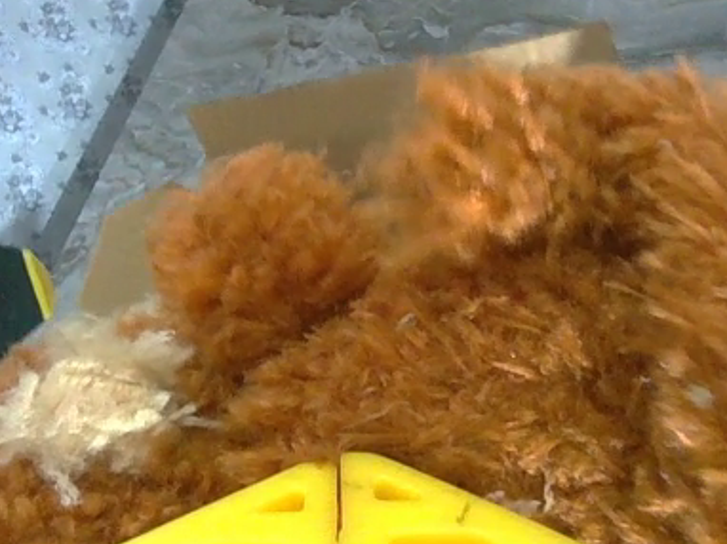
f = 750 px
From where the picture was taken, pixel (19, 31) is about 72.6 centimeters away.
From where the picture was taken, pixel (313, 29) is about 71.9 centimeters away.
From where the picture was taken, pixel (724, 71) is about 51.8 centimeters away.
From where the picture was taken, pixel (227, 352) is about 10.8 centimeters away.
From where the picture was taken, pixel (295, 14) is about 74.0 centimeters away.
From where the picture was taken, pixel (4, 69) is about 72.0 centimeters away.
